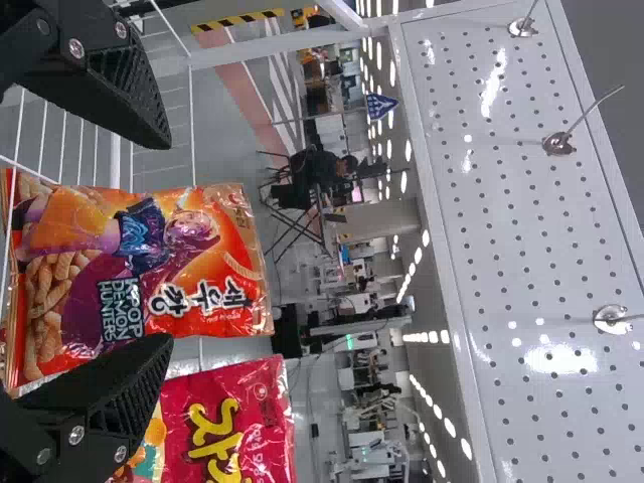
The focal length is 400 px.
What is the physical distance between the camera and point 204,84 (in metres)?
3.671

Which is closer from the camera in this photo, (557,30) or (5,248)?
(5,248)

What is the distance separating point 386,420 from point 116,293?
673.9 cm

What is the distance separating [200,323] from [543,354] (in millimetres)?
307

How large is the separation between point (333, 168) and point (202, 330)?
4.235 meters

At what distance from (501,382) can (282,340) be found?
3881 mm

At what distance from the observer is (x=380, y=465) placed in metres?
6.165

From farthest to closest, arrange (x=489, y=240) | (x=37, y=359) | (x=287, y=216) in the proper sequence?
(x=287, y=216) → (x=489, y=240) → (x=37, y=359)

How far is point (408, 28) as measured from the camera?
0.453 metres

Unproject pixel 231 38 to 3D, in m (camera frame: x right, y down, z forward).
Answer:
(-1.013, -2.154, 4.220)

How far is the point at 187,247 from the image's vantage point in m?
0.364

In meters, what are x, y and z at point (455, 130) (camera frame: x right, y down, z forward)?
(0.135, -0.115, 0.416)

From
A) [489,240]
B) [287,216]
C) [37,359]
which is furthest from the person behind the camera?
[287,216]

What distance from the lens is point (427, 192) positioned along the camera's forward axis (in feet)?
1.316

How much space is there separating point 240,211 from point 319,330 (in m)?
4.041

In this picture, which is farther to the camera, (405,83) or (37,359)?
(405,83)

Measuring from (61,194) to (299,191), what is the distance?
4274 millimetres

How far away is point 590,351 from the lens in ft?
1.144

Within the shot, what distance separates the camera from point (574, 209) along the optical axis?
38.1cm

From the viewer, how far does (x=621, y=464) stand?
0.325 m

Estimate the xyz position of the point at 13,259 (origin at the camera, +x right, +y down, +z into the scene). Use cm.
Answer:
(-25.0, 1.6, 31.4)

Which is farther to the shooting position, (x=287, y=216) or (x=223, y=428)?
(x=287, y=216)

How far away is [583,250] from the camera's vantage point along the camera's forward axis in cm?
37.1
